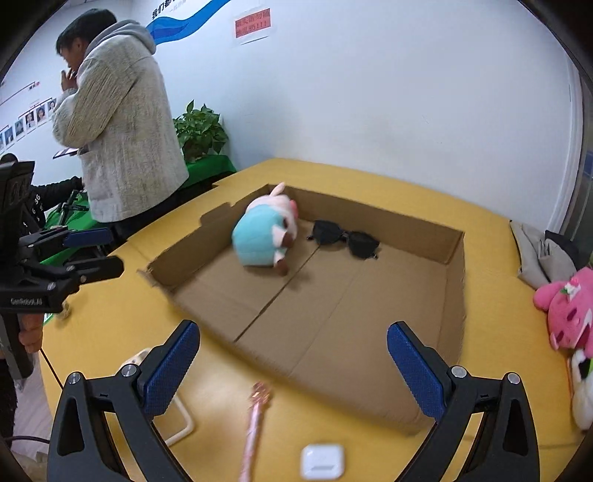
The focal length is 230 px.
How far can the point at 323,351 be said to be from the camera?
0.895ft

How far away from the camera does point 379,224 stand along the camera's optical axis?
0.42 metres

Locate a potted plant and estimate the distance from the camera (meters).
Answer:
(200,129), 0.965 meters

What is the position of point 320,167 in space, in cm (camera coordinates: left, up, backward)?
(-11.5, 36.0, -88.4)

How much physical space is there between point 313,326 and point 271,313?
64 millimetres

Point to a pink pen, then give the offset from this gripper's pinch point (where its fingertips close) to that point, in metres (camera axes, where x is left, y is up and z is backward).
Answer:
[256,419], offset (0.042, -0.148, -0.075)

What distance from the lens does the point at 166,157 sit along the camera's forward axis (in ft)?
1.96

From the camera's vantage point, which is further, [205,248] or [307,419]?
[205,248]

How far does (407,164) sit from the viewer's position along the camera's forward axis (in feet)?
2.35

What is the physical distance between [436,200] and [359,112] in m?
0.42

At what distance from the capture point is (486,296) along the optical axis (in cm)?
31.2

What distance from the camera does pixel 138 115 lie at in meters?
0.44

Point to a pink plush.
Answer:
(571, 307)

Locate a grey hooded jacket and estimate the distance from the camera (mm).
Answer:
(122, 125), 418 mm

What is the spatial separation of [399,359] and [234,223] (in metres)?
0.41

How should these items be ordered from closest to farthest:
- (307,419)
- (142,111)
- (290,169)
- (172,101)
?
(307,419) < (142,111) < (290,169) < (172,101)

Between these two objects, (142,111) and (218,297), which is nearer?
(218,297)

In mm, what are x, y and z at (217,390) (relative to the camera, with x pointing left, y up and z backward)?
(94, -167, -233)

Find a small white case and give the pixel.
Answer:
[321,461]

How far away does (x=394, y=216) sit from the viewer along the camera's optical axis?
39.5 centimetres

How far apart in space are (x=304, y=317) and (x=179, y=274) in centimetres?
23.0

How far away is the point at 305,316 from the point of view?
31.8 centimetres
